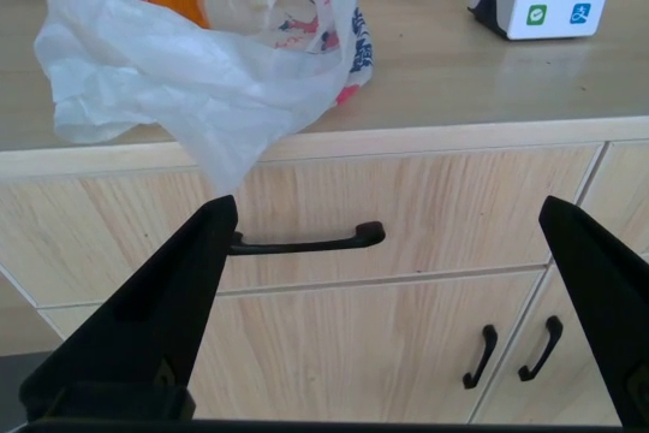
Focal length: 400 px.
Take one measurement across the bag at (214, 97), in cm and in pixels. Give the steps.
Real span ~ 15.4 cm
Endpoints: (53, 97), (349, 97)
Span in pixels = 349 - 53 = 296 px
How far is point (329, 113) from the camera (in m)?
0.251
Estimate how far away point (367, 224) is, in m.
0.280
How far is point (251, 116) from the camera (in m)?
0.185
